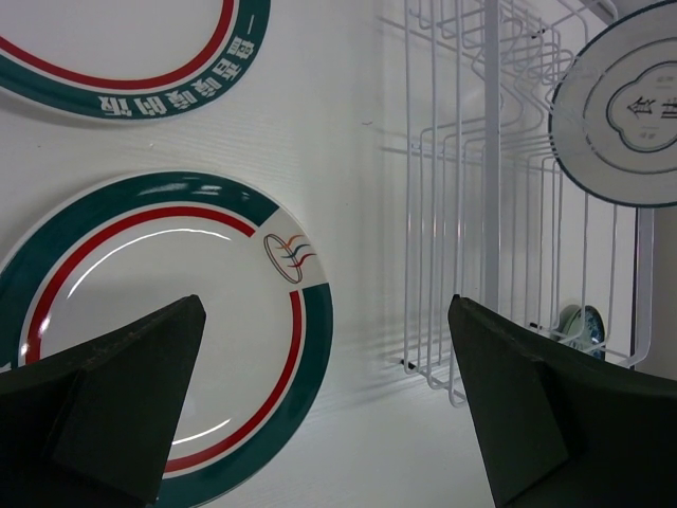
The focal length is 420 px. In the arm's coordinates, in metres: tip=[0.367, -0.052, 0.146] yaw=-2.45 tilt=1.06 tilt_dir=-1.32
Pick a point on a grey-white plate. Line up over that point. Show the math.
Grey-white plate: at (624, 116)
Where the gripper would land: (198, 291)
Error right in the image ~ 0.354 m
Error up in the image ~ 0.153 m
Image right, in the arm's axes = (cos(yaw), sin(yaw)) = (cos(-2.45), sin(-2.45)) = (-0.770, -0.638)
Image up, in the arm's axes = (-sin(yaw), cos(yaw)) = (0.638, -0.770)
Move = error right * image right + error up * image up = 0.354 * (-0.770, -0.638) + 0.153 * (0.638, -0.770) = (-0.175, -0.344) m
New position = tip + move = (0.367, -0.052) + (-0.175, -0.344) = (0.192, -0.396) m
Distance to move = sqrt((-0.175)**2 + (-0.344)**2) = 0.386 m
Lined up before the move (within 0.02 m)? 0.386 >= 0.02, so no
